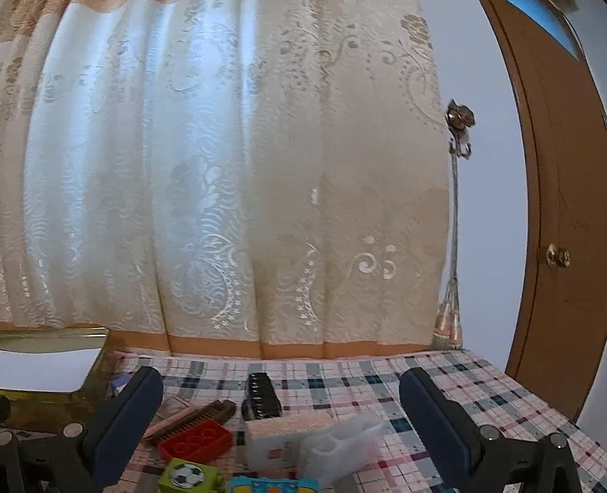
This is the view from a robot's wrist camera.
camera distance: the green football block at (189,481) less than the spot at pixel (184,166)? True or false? True.
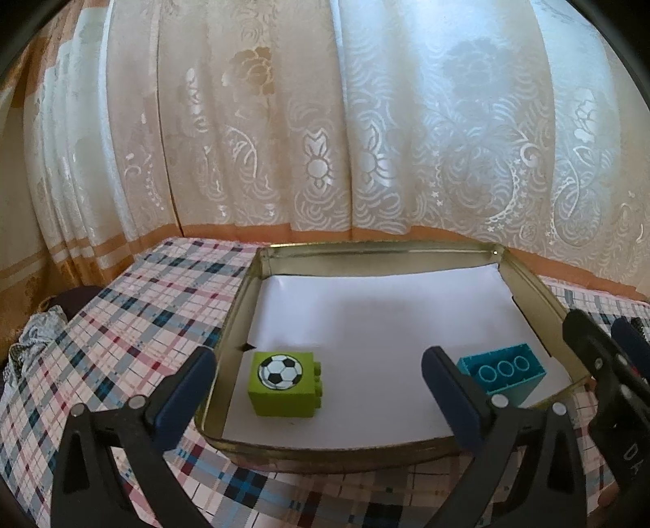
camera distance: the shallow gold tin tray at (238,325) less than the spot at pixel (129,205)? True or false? True.
